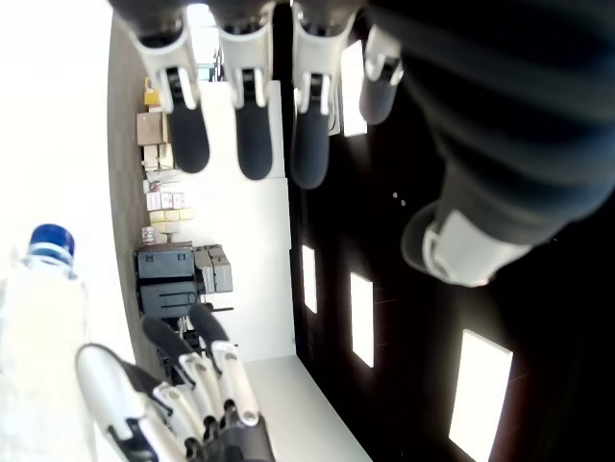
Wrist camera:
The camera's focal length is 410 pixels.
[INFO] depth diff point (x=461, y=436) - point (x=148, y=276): -1458 millimetres
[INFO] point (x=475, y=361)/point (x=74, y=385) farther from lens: Point (x=475, y=361)
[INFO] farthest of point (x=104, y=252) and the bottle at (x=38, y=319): Point (x=104, y=252)
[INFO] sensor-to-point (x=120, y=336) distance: 488 millimetres
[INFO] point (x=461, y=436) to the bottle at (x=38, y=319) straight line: 3355 millimetres
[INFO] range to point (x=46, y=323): 153 millimetres
